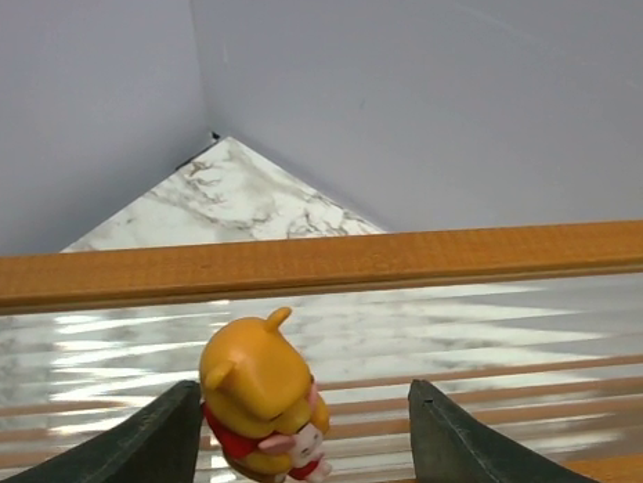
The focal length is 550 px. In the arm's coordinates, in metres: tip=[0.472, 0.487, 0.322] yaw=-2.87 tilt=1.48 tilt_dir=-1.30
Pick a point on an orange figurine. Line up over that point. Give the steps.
Orange figurine: pixel (264, 410)
Where the gripper would land: (303, 394)
Gap right in the picture ≈ -0.009 m
Gap up in the picture ≈ -0.020 m
Picture right, in the arm's axes = (cos(yaw), sin(yaw)) = (cos(-2.87), sin(-2.87)) = (-0.963, -0.268)
Picture up, in the arm's axes = (-sin(yaw), cos(yaw)) = (0.268, -0.963)
Move = gap right × picture right + gap up × picture up = -0.009 × (-0.963, -0.268) + (-0.020) × (0.268, -0.963) = (0.003, 0.022) m
New position = tip + move = (0.472, 0.487) + (0.003, 0.022) = (0.475, 0.509) m
Length of the move = √(0.003² + 0.022²) = 0.022 m
Already lined up (within 0.02 m)? 0.022 ≥ 0.02, so no
